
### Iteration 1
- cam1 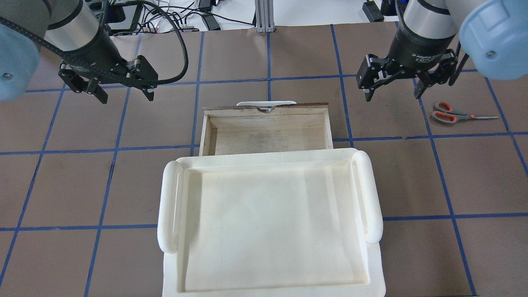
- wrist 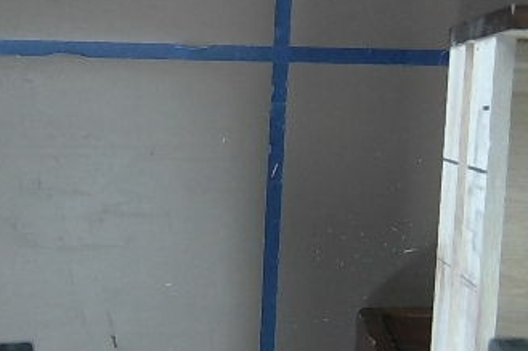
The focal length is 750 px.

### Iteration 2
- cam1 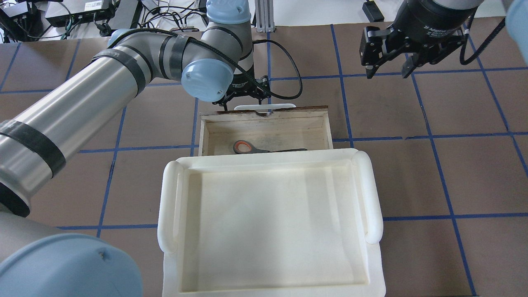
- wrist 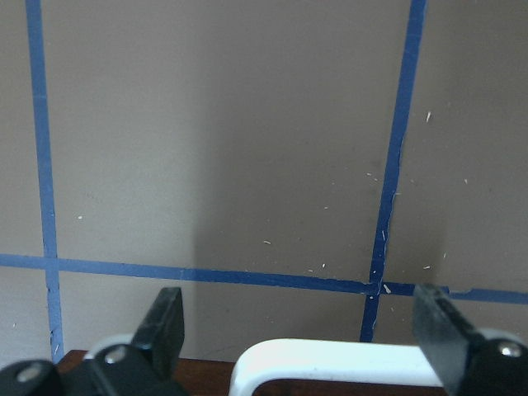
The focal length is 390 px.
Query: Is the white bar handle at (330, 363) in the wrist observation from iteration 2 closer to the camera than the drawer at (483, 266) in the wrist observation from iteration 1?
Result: yep
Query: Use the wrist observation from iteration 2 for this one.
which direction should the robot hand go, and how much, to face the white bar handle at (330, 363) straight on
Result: 1.3 cm to the right, 2.7 cm down
